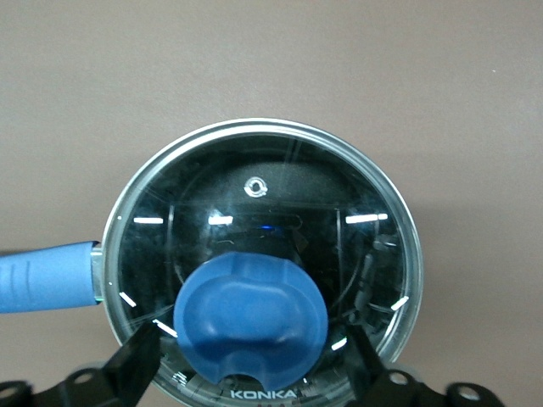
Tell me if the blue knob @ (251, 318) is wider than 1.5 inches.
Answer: Yes
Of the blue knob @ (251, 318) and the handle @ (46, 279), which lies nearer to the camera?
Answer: blue knob
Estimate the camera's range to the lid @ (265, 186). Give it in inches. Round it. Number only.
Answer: 7
